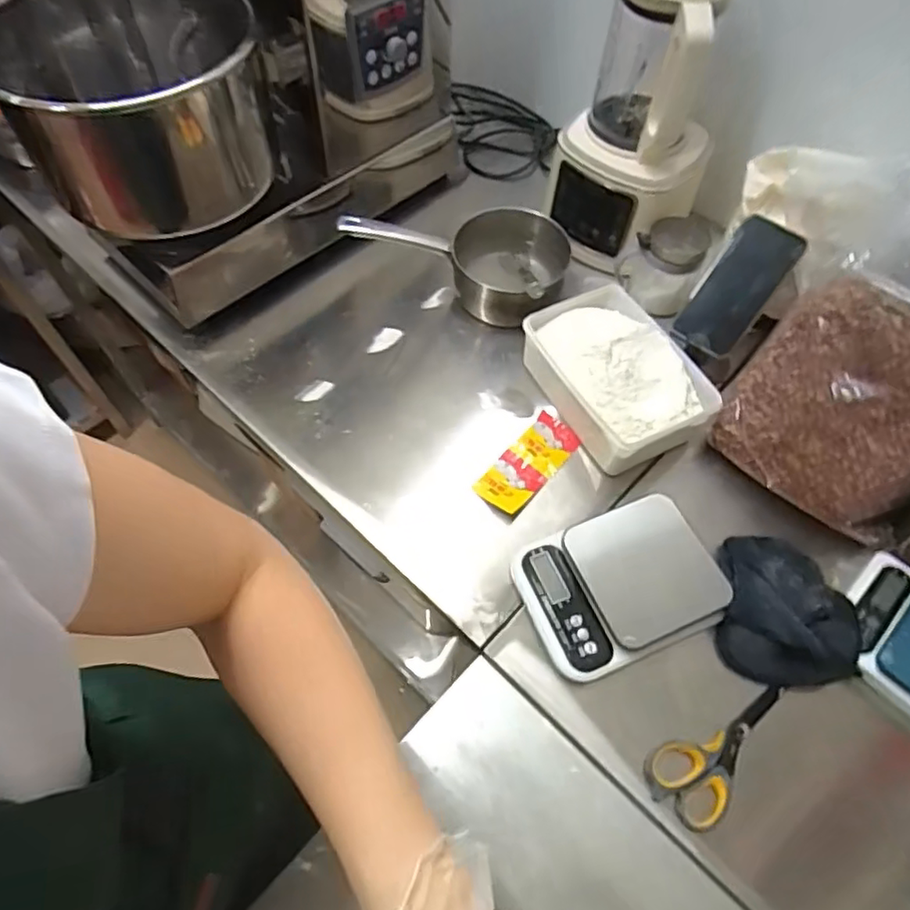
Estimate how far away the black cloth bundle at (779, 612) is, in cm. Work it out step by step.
Edges: (786, 540), (786, 689)
Physical size across the view ≈ 15.1 cm
Apparent size = 689 - 540 = 149 px
Focal length ≈ 610 px
Distance = focal length · physical size / apparent size = 610 · 15.1 / 149 = 61.8 cm
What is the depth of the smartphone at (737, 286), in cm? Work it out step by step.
Edges: (773, 221), (686, 350)
Physical size across the view ≈ 18.6 cm
Apparent size = √((773 - 686)² + (350 - 221)²) = 156 px
Distance = focal length · physical size / apparent size = 610 · 18.6 / 156 = 72.7 cm
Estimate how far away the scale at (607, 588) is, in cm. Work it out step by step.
Edges: (537, 635), (712, 555)
Physical size across the view ≈ 20.1 cm
Apparent size = √((712 - 537)² + (635 - 555)²) = 192 px
Distance = focal length · physical size / apparent size = 610 · 20.1 / 192 = 63.9 cm
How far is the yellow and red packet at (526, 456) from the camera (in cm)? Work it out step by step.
Edges: (566, 423), (490, 505)
Physical size across the view ≈ 13.3 cm
Apparent size = √((566 - 490)² + (505 - 423)²) = 112 px
Distance = focal length · physical size / apparent size = 610 · 13.3 / 112 = 72.4 cm
